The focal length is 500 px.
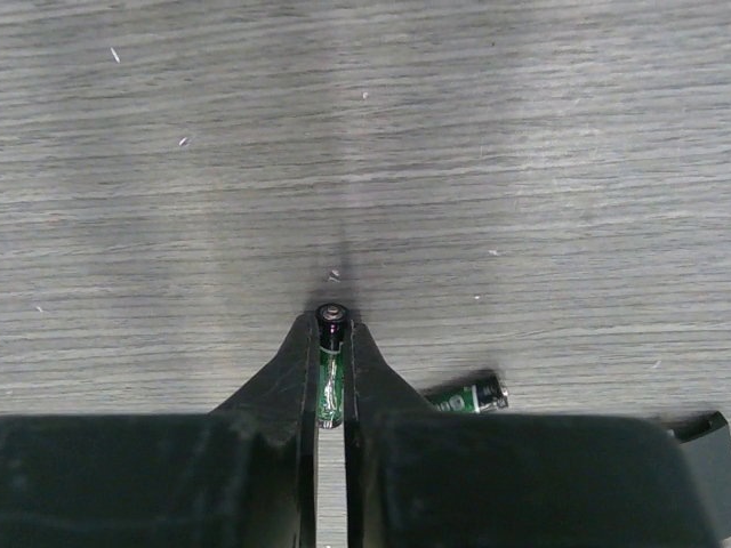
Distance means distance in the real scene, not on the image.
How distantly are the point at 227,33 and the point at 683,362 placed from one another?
0.523ft

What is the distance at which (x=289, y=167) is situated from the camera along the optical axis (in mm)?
129

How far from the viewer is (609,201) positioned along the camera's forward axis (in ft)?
0.43

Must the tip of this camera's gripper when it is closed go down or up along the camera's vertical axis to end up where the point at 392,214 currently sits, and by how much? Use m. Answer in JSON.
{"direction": "up", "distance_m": 0.034}

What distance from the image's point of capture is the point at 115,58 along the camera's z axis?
0.384 ft

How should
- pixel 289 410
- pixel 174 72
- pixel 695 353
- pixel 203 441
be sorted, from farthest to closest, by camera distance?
pixel 695 353 → pixel 174 72 → pixel 289 410 → pixel 203 441

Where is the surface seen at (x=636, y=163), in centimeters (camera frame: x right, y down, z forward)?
(6.8, -2.8, 12.6)

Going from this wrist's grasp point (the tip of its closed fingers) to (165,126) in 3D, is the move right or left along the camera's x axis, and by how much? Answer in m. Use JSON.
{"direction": "left", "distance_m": 0.042}

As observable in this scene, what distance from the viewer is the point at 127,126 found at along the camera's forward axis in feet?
0.41

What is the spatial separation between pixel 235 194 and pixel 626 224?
0.10 meters

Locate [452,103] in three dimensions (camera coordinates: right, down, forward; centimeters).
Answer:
(2.1, -4.1, 12.0)

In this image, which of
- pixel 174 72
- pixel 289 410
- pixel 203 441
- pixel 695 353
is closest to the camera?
pixel 203 441

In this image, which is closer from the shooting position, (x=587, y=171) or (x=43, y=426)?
(x=43, y=426)

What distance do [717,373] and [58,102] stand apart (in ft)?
0.67

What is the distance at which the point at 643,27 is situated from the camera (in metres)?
0.11

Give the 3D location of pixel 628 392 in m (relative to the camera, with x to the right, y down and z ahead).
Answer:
(0.084, 0.038, 0.160)

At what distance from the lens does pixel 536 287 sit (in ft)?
0.47

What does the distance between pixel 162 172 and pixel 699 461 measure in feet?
0.62

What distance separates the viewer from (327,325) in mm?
136

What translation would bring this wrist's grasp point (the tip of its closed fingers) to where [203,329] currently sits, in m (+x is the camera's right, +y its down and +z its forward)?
(-0.042, 0.000, 0.005)

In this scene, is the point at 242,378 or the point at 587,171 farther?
the point at 242,378

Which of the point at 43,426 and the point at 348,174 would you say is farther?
the point at 348,174

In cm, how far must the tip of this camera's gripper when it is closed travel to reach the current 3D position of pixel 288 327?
1.5

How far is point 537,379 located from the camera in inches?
6.27

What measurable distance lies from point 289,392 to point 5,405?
0.15 meters

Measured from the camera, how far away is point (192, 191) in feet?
0.43

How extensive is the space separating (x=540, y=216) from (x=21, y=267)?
0.501 ft
